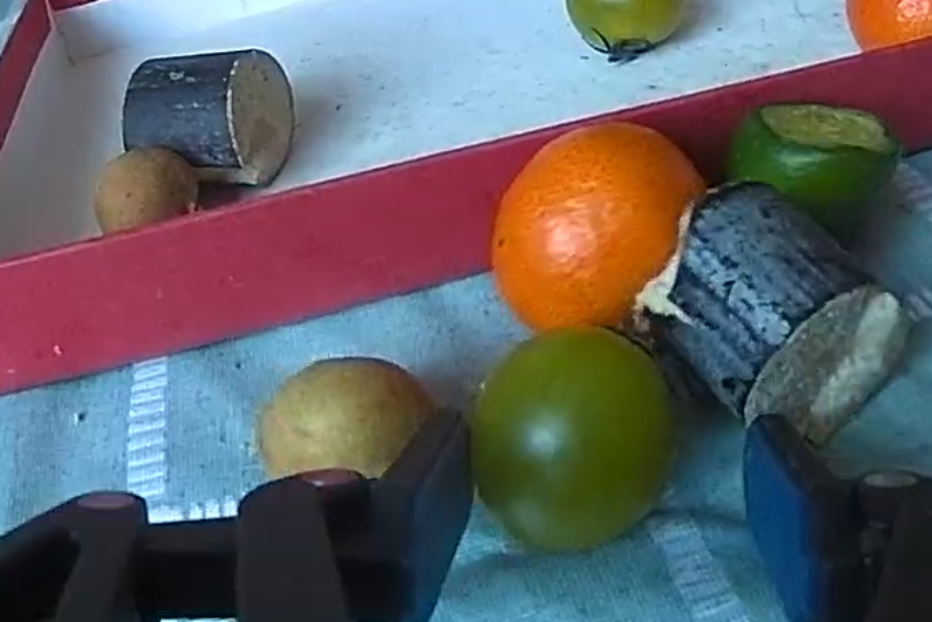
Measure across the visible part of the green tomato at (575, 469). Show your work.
Actual size ≈ 3.4 cm
Opposite edges: (567, 328), (581, 552)
Apparent size = √((581 - 567)² + (552 - 328)²) = 224 px
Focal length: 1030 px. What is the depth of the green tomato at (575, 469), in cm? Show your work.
Depth = focal length · actual size / apparent size = 1030 · 3.4 / 224 = 15.6 cm
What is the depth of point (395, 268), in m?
0.210
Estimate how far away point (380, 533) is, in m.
0.097
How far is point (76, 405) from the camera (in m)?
0.195
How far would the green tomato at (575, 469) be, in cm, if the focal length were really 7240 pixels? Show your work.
Depth = focal length · actual size / apparent size = 7240 · 3.4 / 224 = 109.9 cm
